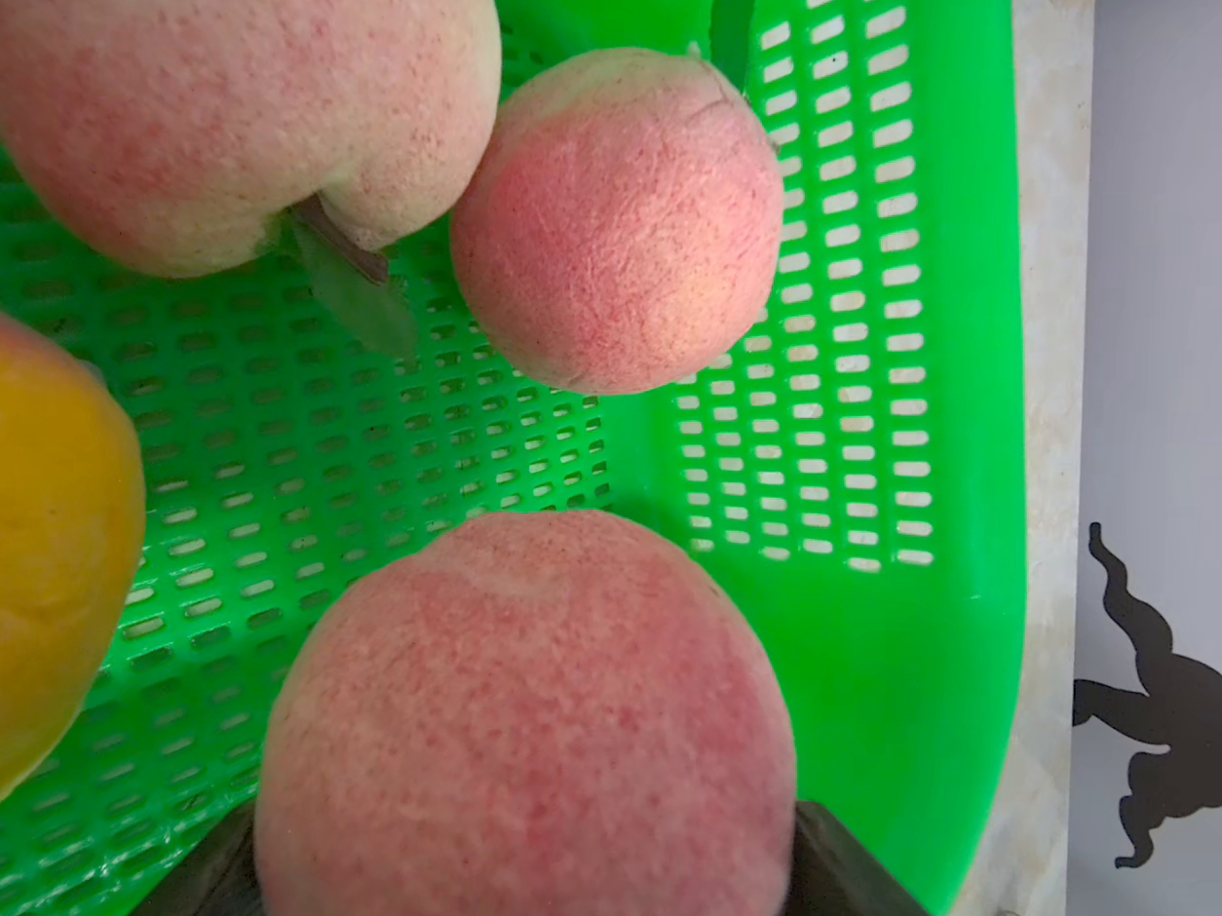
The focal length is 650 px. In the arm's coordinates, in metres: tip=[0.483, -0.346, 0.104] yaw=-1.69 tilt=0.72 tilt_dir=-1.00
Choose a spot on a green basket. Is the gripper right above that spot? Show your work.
Green basket: pixel (825, 467)
Where the gripper would land: (518, 846)
Gap right in the image ≈ 0.121 m
Gap up in the image ≈ 0.049 m
Image right, in the arm's axes = (cos(yaw), sin(yaw)) = (cos(-1.69), sin(-1.69)) = (-0.119, -0.993)
Image up, in the arm's axes = (-sin(yaw), cos(yaw)) = (0.993, -0.119)
Move = gap right * image right + gap up * image up = 0.121 * (-0.119, -0.993) + 0.049 * (0.993, -0.119) = (0.034, -0.126) m
Target = tip + move = (0.483, -0.346) + (0.034, -0.126) = (0.517, -0.472) m
Distance to move = sqrt(0.034^2 + (-0.126)^2) = 0.131 m
Lined up (within 0.02 m)? 0.131 >= 0.02, so no
